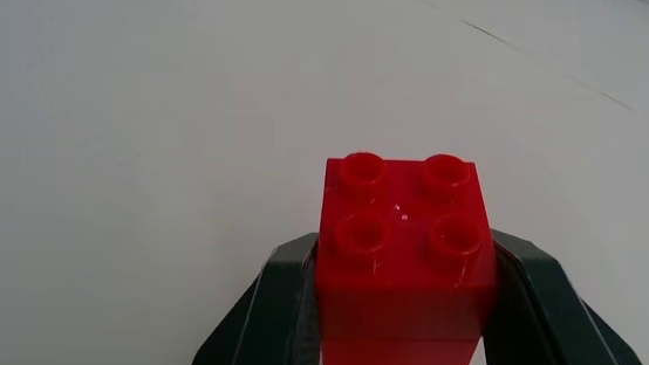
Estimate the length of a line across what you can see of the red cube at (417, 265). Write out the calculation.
Physical size ≈ 3.0 cm
Edge pixels: (316, 265), (496, 265)
Apparent size = 496 − 316 = 180 px
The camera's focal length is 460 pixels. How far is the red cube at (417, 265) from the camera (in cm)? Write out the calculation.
Distance from the camera = focal length × physical size / apparent size = 460 × 3.0 / 180 = 7.7 cm
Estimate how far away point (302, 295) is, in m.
0.067
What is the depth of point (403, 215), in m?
0.084
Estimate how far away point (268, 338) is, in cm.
6.1
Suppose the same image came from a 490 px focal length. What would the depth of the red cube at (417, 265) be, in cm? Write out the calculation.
Distance from the camera = focal length × physical size / apparent size = 490 × 3.0 / 180 = 8.2 cm
